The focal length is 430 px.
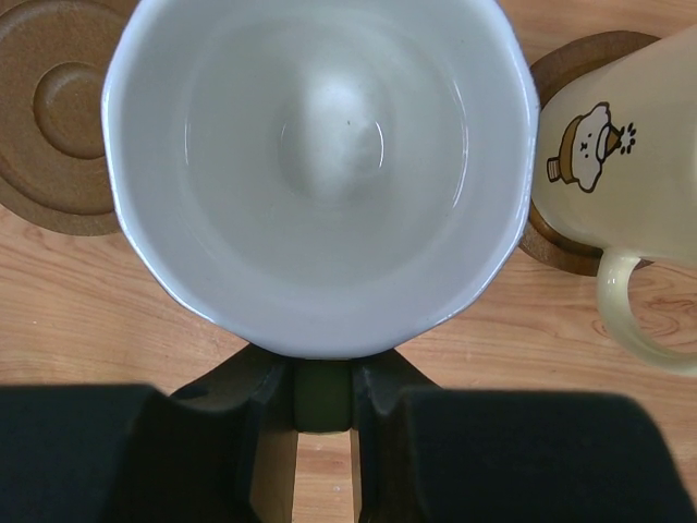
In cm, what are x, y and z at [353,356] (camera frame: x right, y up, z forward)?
(0.2, -2.1, 9.1)

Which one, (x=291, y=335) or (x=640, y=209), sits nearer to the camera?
(x=291, y=335)

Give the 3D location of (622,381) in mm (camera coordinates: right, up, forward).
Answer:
(147, -66, 223)

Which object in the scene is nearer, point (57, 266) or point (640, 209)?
point (640, 209)

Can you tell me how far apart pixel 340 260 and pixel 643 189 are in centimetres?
9.3

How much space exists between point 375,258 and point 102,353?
6.90 inches

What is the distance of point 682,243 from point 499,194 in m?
0.072

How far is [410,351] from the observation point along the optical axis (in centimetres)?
21.7

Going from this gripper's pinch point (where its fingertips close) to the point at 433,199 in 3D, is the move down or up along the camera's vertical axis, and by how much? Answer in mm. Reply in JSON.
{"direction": "up", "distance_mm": 34}

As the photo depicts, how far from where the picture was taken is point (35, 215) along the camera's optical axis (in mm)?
190

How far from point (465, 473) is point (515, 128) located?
2.83 inches

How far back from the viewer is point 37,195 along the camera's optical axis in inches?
7.43

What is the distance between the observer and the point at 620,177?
131mm

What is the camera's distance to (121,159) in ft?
0.263

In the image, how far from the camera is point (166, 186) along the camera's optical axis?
0.291 feet

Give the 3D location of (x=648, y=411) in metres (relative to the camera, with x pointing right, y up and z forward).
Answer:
(0.164, -0.082, 0.226)

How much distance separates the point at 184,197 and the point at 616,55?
0.196 metres

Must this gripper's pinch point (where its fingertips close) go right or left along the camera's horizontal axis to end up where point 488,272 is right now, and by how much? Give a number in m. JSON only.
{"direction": "right", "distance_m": 0.036}

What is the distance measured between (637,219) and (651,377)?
0.138m

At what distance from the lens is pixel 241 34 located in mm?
93

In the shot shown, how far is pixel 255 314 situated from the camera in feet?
0.290

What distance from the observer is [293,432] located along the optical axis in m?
0.097

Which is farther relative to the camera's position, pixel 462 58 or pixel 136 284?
pixel 136 284

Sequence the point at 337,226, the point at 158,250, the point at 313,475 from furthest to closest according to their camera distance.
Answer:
1. the point at 313,475
2. the point at 337,226
3. the point at 158,250

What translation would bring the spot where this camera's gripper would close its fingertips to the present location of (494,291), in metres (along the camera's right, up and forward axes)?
(0.082, 0.003, 0.063)

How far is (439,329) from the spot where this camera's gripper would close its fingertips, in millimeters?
87

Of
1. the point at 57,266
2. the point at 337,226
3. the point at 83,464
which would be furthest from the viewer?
the point at 57,266
